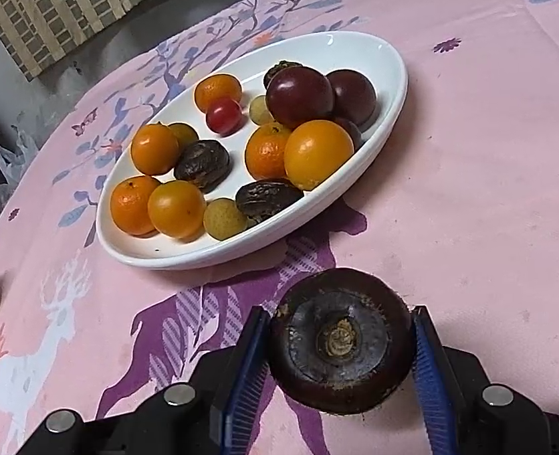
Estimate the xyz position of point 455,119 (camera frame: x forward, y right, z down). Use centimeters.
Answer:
(22.7, 10.5, -6.6)

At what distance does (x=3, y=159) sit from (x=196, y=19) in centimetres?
87.4

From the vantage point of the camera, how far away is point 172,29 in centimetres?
112.5

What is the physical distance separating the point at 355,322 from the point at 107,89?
72.1 centimetres

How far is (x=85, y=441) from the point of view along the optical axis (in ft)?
0.225

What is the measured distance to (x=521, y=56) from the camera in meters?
0.231

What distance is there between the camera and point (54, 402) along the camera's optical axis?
0.805ft

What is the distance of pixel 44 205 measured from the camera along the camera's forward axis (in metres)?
0.484

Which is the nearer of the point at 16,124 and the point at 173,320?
the point at 173,320

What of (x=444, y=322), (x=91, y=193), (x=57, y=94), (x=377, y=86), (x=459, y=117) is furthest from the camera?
(x=57, y=94)

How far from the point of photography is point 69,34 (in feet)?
3.539

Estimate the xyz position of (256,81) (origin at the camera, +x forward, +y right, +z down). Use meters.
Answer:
(0.372, -0.024, -0.136)

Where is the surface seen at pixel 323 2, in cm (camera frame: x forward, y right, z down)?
(48.4, 5.1, -29.6)

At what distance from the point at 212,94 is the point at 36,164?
0.463 meters

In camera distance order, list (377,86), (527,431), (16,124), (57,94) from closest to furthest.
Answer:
(527,431) → (377,86) → (57,94) → (16,124)

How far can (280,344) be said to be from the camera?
11.2cm

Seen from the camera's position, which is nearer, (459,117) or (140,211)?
(459,117)

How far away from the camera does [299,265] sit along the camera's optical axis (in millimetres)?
219

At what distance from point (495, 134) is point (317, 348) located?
0.168 meters

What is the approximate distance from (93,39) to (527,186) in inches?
54.07

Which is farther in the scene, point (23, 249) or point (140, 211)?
point (23, 249)

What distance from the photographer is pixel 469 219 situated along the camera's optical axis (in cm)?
18.0

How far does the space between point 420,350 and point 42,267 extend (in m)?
0.400
